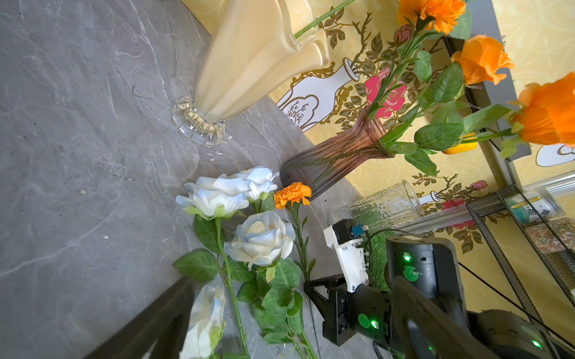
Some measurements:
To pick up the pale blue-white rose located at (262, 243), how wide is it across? 68 mm
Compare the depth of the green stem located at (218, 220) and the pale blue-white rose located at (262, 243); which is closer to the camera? the pale blue-white rose
